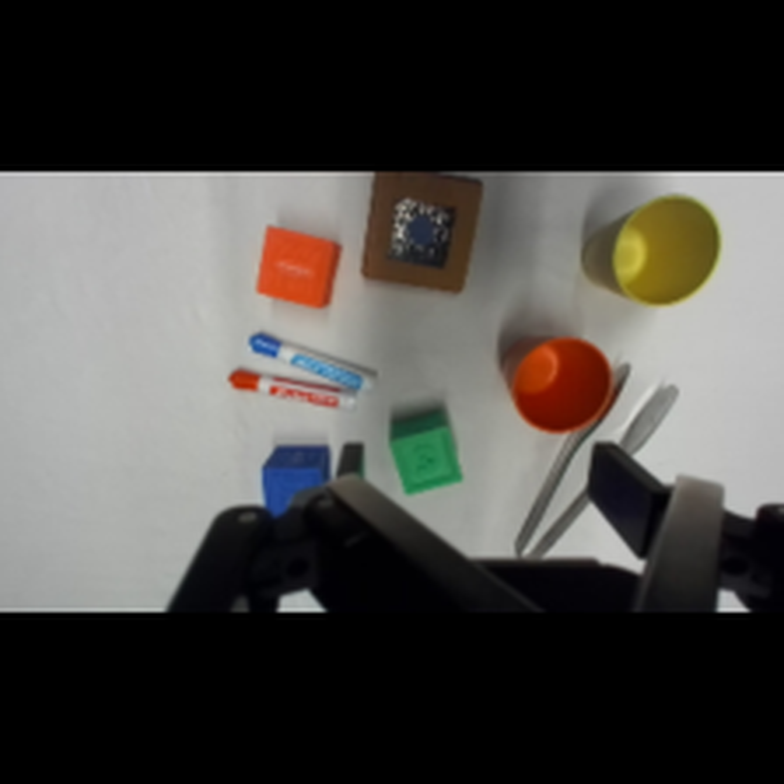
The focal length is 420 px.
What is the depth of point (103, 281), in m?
0.40
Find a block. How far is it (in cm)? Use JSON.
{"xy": [421, 232], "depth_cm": 35.9}
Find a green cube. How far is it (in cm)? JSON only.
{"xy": [421, 449], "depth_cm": 39.8}
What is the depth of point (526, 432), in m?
0.44
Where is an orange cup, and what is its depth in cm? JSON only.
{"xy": [561, 383], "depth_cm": 40.9}
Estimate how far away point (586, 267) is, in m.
0.39
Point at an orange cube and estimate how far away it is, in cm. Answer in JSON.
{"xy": [299, 267], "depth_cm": 35.2}
